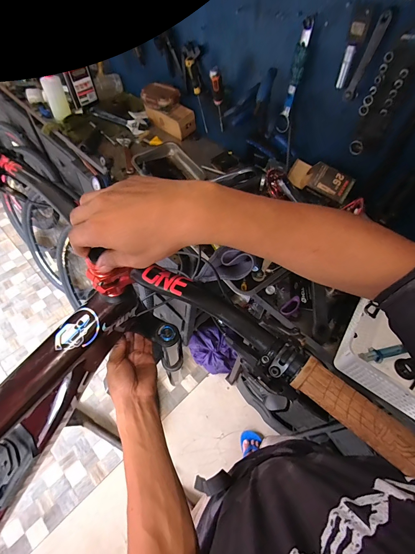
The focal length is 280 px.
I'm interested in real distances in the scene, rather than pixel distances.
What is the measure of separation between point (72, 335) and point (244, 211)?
287mm

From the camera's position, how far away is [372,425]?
242 mm

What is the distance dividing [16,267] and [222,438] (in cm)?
160.9

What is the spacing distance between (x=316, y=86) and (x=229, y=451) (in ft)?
4.549

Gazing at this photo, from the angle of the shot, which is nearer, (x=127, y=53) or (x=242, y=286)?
(x=242, y=286)

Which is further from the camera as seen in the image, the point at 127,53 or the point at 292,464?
the point at 127,53

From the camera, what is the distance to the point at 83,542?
109.1cm

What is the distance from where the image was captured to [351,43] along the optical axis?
614 millimetres

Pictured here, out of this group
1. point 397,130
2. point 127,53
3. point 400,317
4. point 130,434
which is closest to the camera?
point 400,317

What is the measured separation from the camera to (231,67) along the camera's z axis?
0.874m

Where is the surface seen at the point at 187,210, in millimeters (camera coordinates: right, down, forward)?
(-17, -57, 241)

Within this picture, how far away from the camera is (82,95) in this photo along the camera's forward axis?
1.186m

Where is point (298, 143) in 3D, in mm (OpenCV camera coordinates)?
(267, -391, 820)

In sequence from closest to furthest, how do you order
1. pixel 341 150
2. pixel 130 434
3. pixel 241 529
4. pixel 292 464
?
pixel 241 529 < pixel 292 464 < pixel 130 434 < pixel 341 150

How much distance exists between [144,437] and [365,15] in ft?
2.910

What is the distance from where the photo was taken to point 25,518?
1116mm

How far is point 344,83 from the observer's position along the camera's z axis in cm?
65.8

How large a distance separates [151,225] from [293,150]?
2.453ft

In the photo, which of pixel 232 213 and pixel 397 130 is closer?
pixel 232 213

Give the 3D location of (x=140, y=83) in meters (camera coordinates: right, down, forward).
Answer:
(-0.285, -0.826, 1.199)

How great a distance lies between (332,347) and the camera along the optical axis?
2.144 feet

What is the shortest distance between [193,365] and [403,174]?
119.4 cm

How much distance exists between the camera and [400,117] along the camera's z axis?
62.3cm
